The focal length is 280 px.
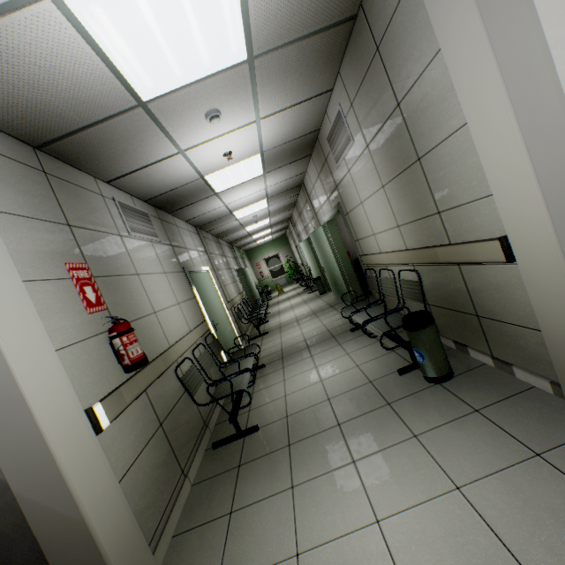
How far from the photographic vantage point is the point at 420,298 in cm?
310

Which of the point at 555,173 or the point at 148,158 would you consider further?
the point at 148,158

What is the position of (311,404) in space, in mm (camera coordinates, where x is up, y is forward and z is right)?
(-1368, 3160, 321)

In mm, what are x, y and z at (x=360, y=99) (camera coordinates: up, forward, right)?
(1905, 2938, 812)

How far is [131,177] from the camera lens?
3.52 m

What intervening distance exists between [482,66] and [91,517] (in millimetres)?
3293

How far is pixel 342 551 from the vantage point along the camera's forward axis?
1.55 m

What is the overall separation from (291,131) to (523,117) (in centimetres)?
313

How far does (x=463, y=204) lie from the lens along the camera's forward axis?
2.13 meters

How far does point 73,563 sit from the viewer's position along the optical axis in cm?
157

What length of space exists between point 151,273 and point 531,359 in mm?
3935

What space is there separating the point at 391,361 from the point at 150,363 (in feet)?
8.74

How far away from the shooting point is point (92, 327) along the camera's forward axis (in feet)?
7.32

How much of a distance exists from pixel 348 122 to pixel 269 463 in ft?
12.4

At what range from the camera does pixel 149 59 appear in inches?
79.7

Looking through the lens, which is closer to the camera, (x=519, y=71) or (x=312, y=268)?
(x=519, y=71)

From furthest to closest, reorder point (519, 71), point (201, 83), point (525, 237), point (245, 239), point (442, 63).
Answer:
point (245, 239) > point (201, 83) > point (442, 63) > point (525, 237) > point (519, 71)

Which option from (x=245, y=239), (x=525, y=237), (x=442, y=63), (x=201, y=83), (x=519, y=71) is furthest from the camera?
(x=245, y=239)

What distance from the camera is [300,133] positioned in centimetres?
429

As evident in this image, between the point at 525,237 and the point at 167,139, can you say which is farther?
the point at 167,139

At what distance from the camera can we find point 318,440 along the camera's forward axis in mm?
2518

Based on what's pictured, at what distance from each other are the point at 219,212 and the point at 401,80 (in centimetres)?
519

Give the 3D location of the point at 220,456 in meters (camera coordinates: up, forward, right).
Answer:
(-1.78, 2.89, -0.64)
